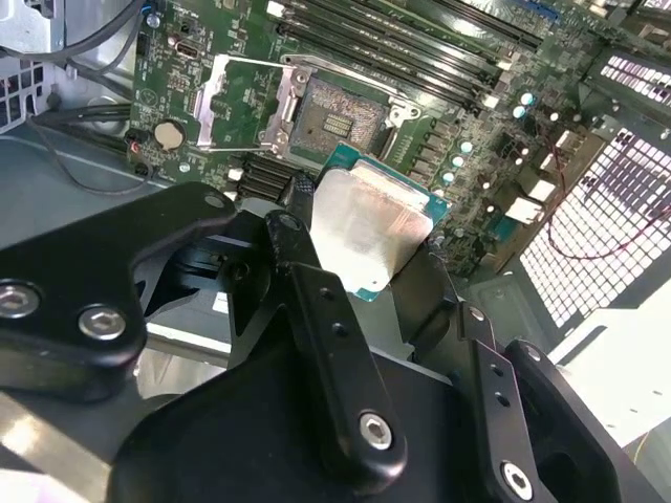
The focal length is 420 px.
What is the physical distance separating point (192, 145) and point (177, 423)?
0.286 m

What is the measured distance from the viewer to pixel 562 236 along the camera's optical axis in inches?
11.09

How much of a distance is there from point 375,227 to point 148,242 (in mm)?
79

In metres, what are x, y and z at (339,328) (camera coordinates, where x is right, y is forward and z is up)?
(0.001, 0.080, -0.015)

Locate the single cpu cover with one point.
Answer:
[207,113]

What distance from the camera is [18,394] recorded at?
0.057m

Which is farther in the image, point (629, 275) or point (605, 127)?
point (605, 127)

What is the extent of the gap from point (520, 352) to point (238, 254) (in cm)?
7.8

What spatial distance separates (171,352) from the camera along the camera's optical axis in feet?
0.729

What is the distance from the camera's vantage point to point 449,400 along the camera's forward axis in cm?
8.4

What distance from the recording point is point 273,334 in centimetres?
8.8

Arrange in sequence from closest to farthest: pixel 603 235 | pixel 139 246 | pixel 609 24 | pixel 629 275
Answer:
pixel 139 246 < pixel 609 24 < pixel 629 275 < pixel 603 235

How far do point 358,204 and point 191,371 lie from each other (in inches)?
12.48

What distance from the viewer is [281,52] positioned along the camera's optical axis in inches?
10.76

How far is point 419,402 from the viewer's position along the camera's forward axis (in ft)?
0.263

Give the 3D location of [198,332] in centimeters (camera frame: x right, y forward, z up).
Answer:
(-7.1, 22.0, -4.4)

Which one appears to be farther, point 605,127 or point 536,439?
point 605,127

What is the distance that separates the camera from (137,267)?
0.251 feet
